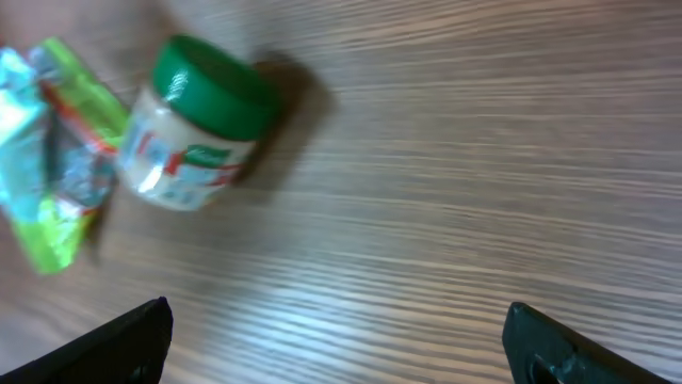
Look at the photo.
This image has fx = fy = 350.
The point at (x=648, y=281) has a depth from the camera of 152 mm.
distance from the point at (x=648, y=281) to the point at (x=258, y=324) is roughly 229 mm
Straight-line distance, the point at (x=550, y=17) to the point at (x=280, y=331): 242 mm.
